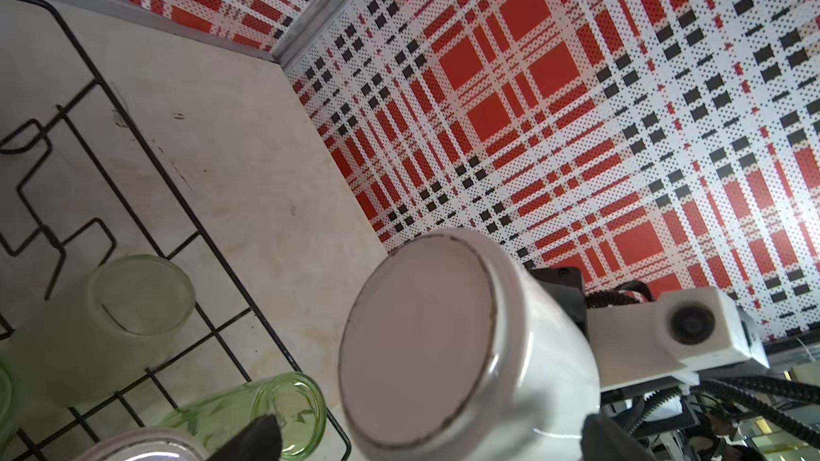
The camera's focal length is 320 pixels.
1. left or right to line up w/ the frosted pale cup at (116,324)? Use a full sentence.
Relative to my fingers, the frosted pale cup at (116,324) is on my left.
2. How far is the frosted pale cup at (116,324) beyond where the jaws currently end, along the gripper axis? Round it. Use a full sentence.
Along the gripper's pointing direction, the frosted pale cup at (116,324) lies ahead of the fingertips by 10 centimeters.
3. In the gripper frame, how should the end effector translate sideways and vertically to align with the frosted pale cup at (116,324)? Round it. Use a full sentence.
To line the gripper up with the frosted pale cup at (116,324) in its own frame, it should move 19 centimeters to the left and 4 centimeters down.
